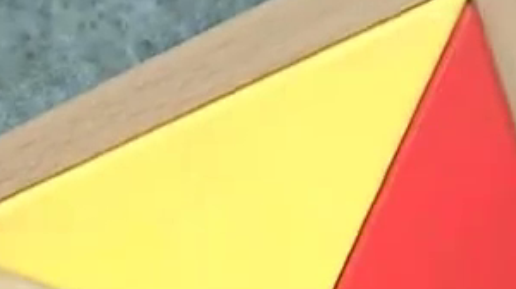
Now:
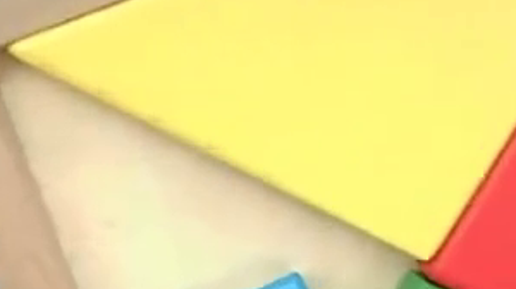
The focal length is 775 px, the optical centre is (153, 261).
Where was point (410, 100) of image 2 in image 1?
[254, 252]
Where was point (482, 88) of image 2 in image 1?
[311, 238]
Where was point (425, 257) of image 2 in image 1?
out of view
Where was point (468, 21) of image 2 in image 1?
[291, 188]
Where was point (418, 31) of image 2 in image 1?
[252, 200]
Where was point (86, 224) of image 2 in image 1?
out of view
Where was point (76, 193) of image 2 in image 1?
out of view
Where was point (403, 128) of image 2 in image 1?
[253, 274]
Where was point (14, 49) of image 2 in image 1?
out of view
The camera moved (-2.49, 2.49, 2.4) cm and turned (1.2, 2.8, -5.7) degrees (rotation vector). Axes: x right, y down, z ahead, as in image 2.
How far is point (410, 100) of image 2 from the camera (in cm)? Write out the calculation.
In image 1: (254, 252)
Lens distortion: small
Without the rotation = (254, 252) rotated by (-1.2, -2.8, 5.7) degrees = (215, 276)
Parallax in x = 215 - 410 = -195 px
Pixels from centre = 215 - 153 = 62 px
Depth = (focal length * move right - pixels from centre * move ahead) / parallax = (775 * (-2.49) - 62 * 2.4) / (-195) = (-1929.75 - 148.8) / (-195) = -2078.55 / (-195) = 10.7 cm
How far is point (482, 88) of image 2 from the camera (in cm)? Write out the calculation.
In image 1: (311, 238)
Lens distortion: small
Without the rotation = (311, 238) rotated by (-1.2, -2.8, 5.7) degrees = (273, 268)
Parallax in x = 273 - 482 = -209 px
Pixels from centre = 273 - 153 = 120 px
Depth = (focal length * move right - pixels from centre * move ahead) / parallax = (775 * (-2.49) - 120 * 2.4) / (-209) = (-1929.75 - 288) / (-209) = -2217.75 / (-209) = 10.6 cm
